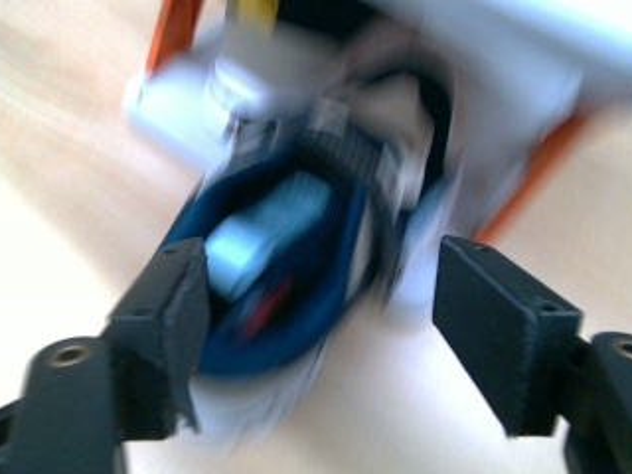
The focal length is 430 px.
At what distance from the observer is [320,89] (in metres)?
0.25

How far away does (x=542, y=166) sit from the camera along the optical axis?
211 mm

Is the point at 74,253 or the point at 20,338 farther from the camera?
the point at 74,253

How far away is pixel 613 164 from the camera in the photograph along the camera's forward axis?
0.31 meters

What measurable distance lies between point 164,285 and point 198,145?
0.21m

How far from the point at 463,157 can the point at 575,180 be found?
0.263ft

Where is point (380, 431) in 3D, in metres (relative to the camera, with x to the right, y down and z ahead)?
(0.031, 0.095, 0.211)

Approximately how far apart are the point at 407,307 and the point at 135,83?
9.12 inches

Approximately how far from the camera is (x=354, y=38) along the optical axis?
0.724ft

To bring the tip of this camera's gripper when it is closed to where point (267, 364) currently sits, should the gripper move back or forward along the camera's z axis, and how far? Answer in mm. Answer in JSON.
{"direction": "forward", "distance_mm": 35}

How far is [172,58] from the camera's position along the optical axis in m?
0.29

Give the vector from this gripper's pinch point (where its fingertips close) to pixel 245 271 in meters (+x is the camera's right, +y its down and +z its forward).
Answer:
(-0.025, 0.006, 0.037)

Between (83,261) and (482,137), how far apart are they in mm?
259

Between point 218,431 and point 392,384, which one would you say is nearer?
point 218,431

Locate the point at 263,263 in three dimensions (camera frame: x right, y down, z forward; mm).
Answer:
(-19, 9, 152)

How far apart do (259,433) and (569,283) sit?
0.643ft

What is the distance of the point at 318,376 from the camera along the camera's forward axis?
0.22m

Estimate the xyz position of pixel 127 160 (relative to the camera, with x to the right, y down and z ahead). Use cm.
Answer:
(-12.0, -4.8, 26.4)

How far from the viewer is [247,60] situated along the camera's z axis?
233 millimetres

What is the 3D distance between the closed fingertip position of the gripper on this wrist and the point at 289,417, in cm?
12.7

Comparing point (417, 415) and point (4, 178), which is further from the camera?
point (4, 178)

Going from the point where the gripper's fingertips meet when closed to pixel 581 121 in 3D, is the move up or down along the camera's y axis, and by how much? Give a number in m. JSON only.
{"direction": "up", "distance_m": 0.058}

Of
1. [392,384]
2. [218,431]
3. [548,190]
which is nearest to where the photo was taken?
[218,431]

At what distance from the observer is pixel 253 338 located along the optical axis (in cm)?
15.0

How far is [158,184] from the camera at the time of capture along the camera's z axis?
0.26 metres

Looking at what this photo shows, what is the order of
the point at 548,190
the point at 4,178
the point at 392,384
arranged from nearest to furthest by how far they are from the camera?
the point at 392,384 < the point at 4,178 < the point at 548,190

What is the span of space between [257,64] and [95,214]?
12.8cm
